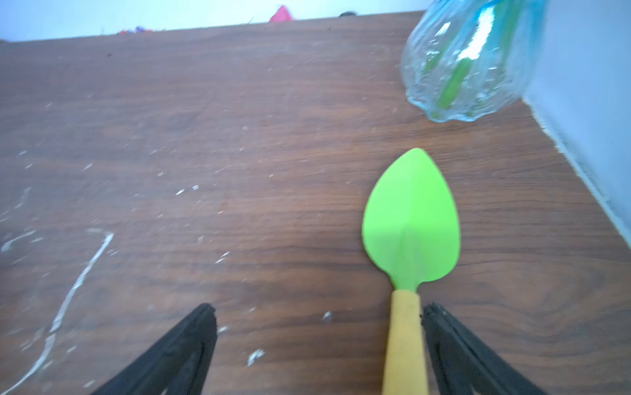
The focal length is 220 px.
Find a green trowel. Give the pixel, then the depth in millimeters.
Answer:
(411, 219), 179 millimeters

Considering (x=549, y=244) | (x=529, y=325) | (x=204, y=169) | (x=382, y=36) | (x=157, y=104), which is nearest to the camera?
(x=529, y=325)

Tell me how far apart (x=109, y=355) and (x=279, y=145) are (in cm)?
20.3

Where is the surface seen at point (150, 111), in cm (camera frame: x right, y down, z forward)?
(-20.5, -9.5, 27.5)

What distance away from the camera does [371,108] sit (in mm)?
257

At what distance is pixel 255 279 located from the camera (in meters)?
0.17

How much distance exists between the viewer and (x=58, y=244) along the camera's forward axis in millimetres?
195

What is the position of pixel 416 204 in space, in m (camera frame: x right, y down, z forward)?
(0.084, 0.008, 0.184)

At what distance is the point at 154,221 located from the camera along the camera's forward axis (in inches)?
7.91

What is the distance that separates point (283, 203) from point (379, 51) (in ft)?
0.84

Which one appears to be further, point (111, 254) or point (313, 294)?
point (111, 254)

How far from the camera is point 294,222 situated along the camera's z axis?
19.4 cm

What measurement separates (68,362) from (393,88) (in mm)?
371

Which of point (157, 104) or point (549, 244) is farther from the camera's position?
point (157, 104)

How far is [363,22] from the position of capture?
0.35 m

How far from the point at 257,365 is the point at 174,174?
18.1 centimetres

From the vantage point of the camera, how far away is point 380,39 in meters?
0.33

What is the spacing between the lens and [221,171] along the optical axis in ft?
0.74
